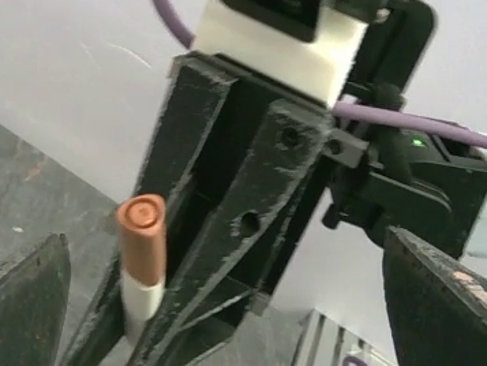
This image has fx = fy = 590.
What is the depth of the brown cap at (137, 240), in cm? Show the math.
Physical size ~ 1.3 cm
Opposite edges: (119, 241), (165, 239)
Size in pixels = sqrt((165 - 119)**2 + (241 - 239)**2) = 46 px
Distance = focal length * physical size / size in pixels = 590 * 1.3 / 46 = 16.7 cm
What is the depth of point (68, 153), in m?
0.787
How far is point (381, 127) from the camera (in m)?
0.295
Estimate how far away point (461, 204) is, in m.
0.302
